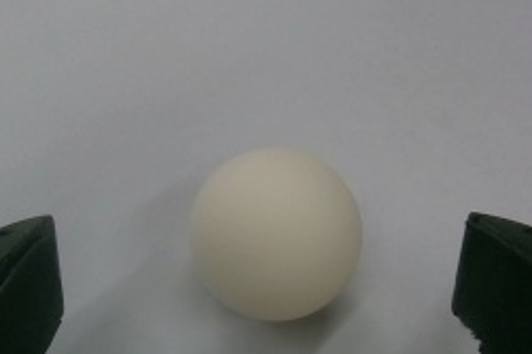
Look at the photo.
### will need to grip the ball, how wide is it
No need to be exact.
Roughly 4 centimetres

